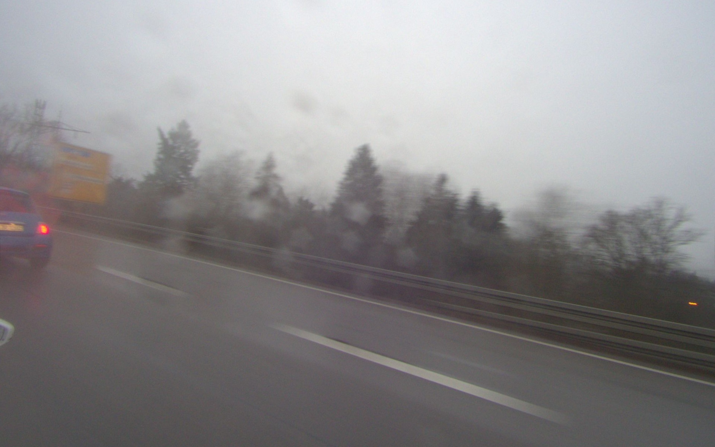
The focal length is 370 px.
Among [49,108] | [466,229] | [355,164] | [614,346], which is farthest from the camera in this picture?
[355,164]

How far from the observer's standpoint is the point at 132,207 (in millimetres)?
25284

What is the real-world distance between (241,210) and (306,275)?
8332 millimetres

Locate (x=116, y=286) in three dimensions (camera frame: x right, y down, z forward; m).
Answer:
(-16.25, 3.39, 24.64)

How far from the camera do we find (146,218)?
2563 cm

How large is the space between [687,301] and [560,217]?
540 inches

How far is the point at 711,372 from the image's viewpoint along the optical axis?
6.04 meters

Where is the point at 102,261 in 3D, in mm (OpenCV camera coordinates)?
(-16853, 1773, 24183)

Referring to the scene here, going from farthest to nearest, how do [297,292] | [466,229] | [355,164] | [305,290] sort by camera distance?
1. [355,164]
2. [466,229]
3. [305,290]
4. [297,292]

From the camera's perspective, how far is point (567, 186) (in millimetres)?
21787

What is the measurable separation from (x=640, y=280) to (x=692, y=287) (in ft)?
4.58

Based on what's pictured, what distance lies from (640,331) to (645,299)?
501 centimetres

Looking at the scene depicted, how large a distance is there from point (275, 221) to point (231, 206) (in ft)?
23.8

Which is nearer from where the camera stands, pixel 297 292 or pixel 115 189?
pixel 297 292

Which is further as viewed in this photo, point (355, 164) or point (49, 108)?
point (355, 164)

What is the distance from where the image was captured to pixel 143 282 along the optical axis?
24.2 ft

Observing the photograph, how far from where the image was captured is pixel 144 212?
83.9ft

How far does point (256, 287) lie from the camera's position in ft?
28.6

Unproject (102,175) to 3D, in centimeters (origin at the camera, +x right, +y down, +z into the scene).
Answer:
(-1683, -367, 2413)

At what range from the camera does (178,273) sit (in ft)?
29.6

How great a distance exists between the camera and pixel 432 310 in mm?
8457

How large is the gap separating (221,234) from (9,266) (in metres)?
10.5

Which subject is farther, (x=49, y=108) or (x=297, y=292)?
(x=49, y=108)
